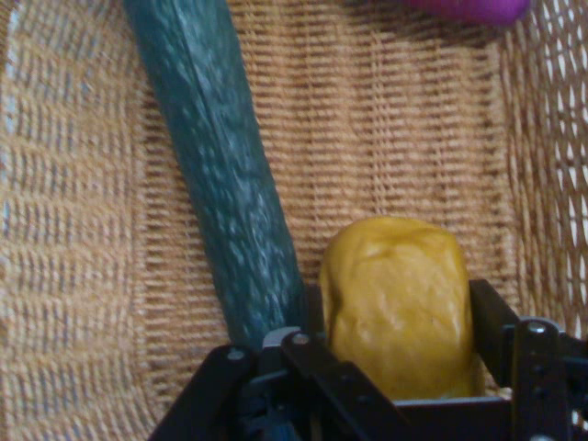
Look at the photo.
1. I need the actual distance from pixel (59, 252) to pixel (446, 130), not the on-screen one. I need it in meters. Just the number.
0.175
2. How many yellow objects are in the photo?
There is one yellow object.
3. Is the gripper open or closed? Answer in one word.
Open
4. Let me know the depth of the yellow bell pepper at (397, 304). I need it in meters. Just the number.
0.167
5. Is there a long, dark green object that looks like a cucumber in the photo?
Yes, a long, dark green object that looks like a cucumber is lying on the woven surface.
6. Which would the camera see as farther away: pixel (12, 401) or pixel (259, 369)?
pixel (12, 401)
